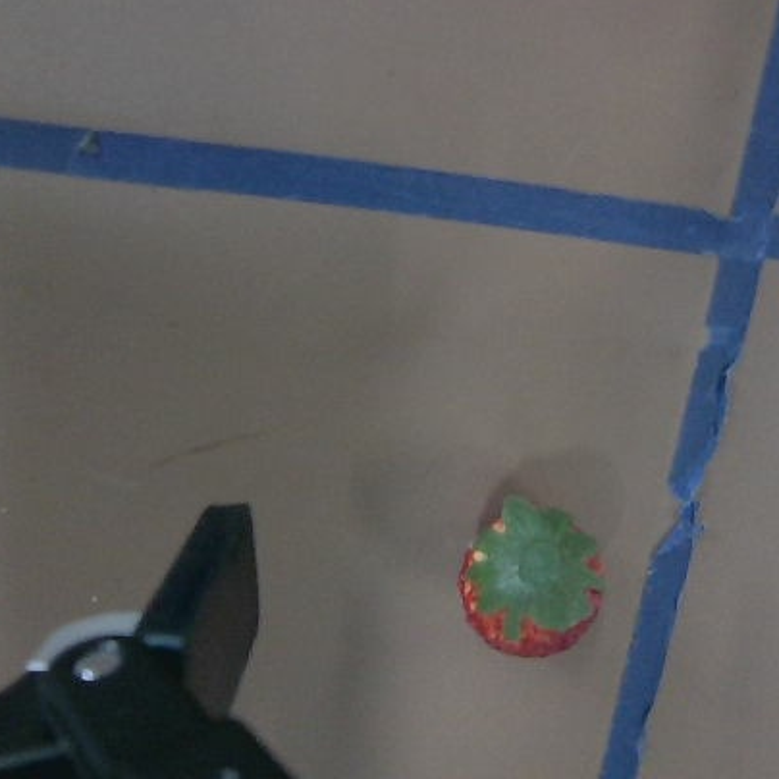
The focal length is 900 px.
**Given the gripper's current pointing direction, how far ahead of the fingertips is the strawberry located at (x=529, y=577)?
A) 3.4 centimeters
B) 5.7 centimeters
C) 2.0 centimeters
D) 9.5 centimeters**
C

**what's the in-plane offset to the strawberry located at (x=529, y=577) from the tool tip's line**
Right by 0.3 centimeters; down by 2.0 centimeters

